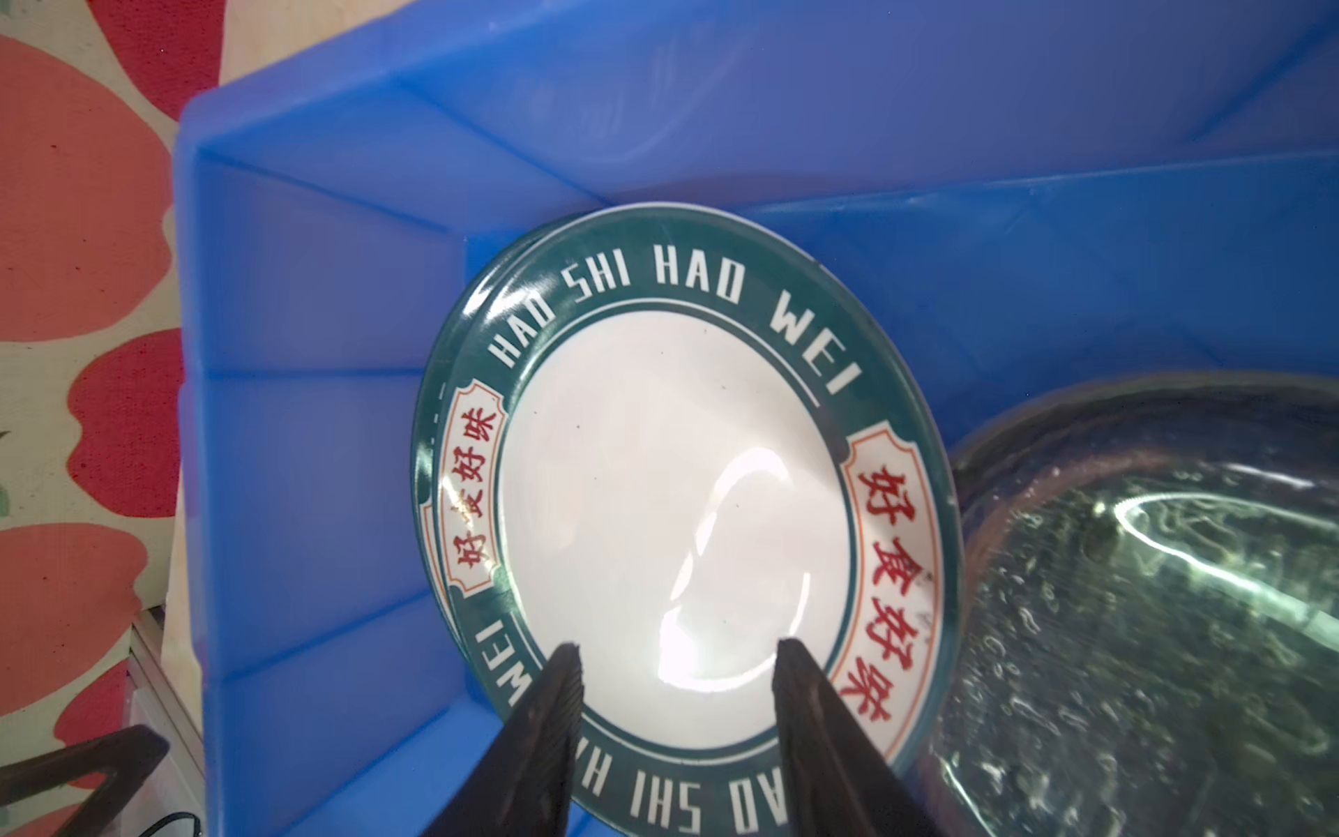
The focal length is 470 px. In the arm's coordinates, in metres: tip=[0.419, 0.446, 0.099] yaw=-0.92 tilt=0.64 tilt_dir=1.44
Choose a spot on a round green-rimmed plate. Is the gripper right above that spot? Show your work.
Round green-rimmed plate: at (685, 483)
Going straight down, the gripper lands at: (749, 579)
Error right in the picture: about -0.020 m
Error up in the picture: about 0.024 m
Picture right, in the arm's axes = (cos(yaw), sin(yaw)) = (cos(-0.92), sin(-0.92)) = (0.606, -0.796)
Picture up, in the arm's axes = (-sin(yaw), cos(yaw)) = (0.796, 0.606)
Move = error right * picture right + error up * picture up = -0.020 * (0.606, -0.796) + 0.024 * (0.796, 0.606) = (0.007, 0.030) m
Goal = tip + move = (0.419, 0.446) + (0.007, 0.030) = (0.426, 0.476) m
Distance to move = sqrt(0.007^2 + 0.030^2) = 0.031 m
Lined up (within 0.02 m)? 0.031 >= 0.02, so no
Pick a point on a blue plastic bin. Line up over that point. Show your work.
Blue plastic bin: at (369, 164)
Going straight down, the gripper lands at: (749, 579)
Error right in the picture: about -0.106 m
Error up in the picture: about 0.117 m
Picture right, in the arm's axes = (cos(yaw), sin(yaw)) = (cos(-0.92), sin(-0.92)) = (0.606, -0.796)
Picture up, in the arm's axes = (-sin(yaw), cos(yaw)) = (0.796, 0.606)
Move = error right * picture right + error up * picture up = -0.106 * (0.606, -0.796) + 0.117 * (0.796, 0.606) = (0.029, 0.155) m
Goal = tip + move = (0.419, 0.446) + (0.029, 0.155) = (0.448, 0.601) m
Distance to move = sqrt(0.029^2 + 0.155^2) = 0.158 m
Lined up already (within 0.02 m)? 0.158 >= 0.02, so no
